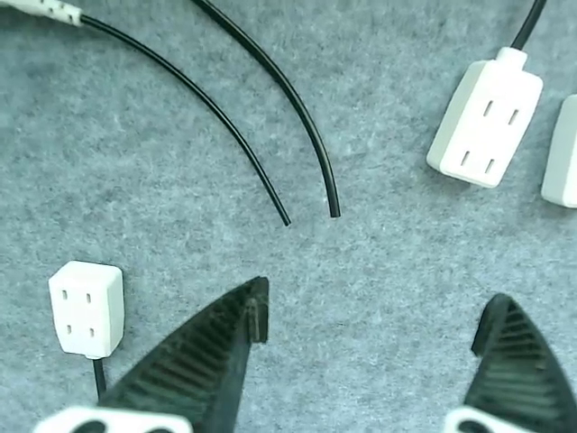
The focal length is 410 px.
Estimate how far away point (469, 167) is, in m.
0.177
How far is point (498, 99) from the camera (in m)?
0.168
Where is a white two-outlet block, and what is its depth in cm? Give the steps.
Position in the image: (87, 297)
Edge pixels: (84, 263), (89, 357)
Span in the image = sqrt((89 - 84)^2 + (357 - 263)^2) = 94 px
Real span ≈ 5.0 cm
Distance from the camera = focal length * real span / span in the image = 410 * 5.0 / 94 = 21.8 cm
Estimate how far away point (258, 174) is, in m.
0.201
